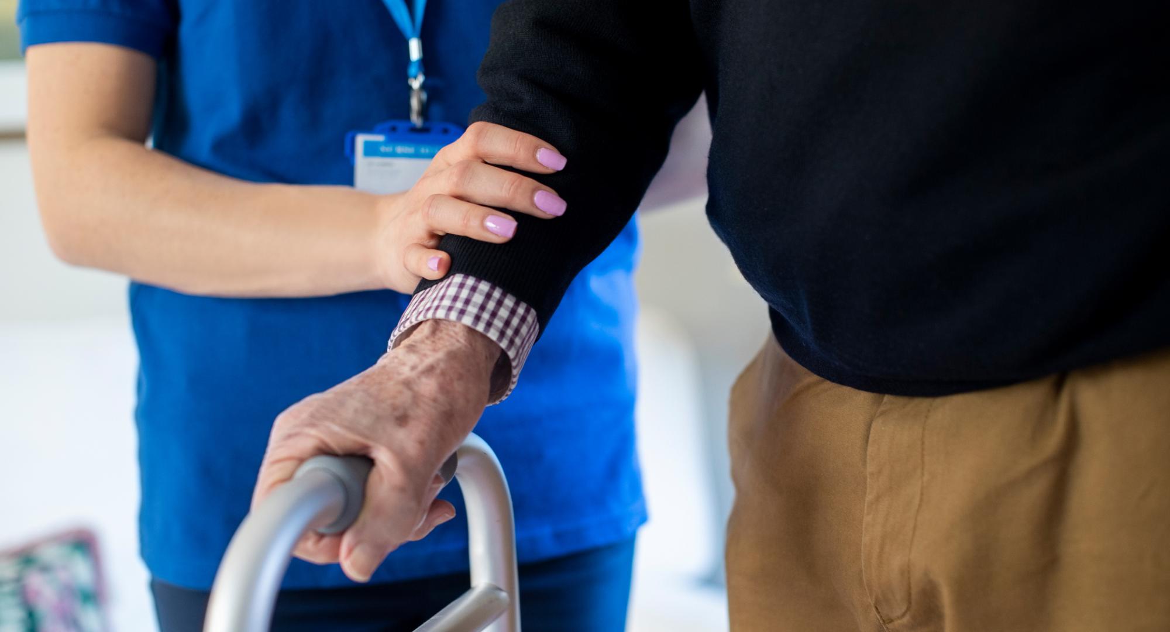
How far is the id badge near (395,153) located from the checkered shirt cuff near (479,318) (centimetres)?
26.2 centimetres
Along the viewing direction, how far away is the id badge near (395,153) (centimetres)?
97.1 centimetres
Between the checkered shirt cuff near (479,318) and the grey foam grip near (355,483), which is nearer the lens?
The grey foam grip
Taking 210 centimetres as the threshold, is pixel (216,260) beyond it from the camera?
No
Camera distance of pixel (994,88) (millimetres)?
658 millimetres
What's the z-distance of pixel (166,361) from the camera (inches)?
38.7 inches
